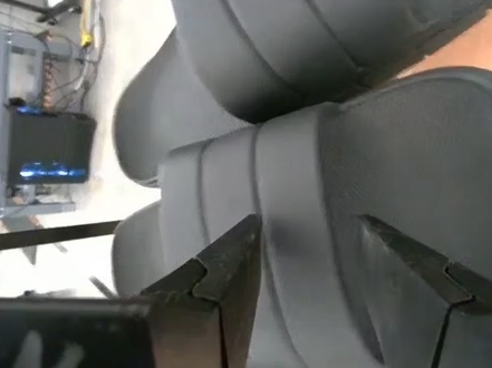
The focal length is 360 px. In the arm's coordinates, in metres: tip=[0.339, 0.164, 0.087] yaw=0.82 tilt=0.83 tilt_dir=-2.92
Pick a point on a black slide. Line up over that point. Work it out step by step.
Black slide: at (385, 178)
Where the gripper would land: (311, 233)
Gap right in the picture ~ 0.017 m
Gap up in the picture ~ 0.017 m
Picture right, in the arm's axes = (cos(yaw), sin(yaw)) = (cos(0.82), sin(0.82)) = (0.682, 0.731)
Picture up, in the arm's axes = (-sin(yaw), cos(yaw)) = (-0.731, 0.682)
Move = gap right * picture right + gap up * picture up = 0.017 * (0.682, 0.731) + 0.017 * (-0.731, 0.682) = (-0.001, 0.024) m
Target = tip + move = (0.339, 0.164) + (-0.001, 0.024) = (0.338, 0.188) m
Distance to move = sqrt((-0.001)**2 + 0.024**2) = 0.024 m
Lined up before the move (within 0.02 m)? 0.024 >= 0.02, so no
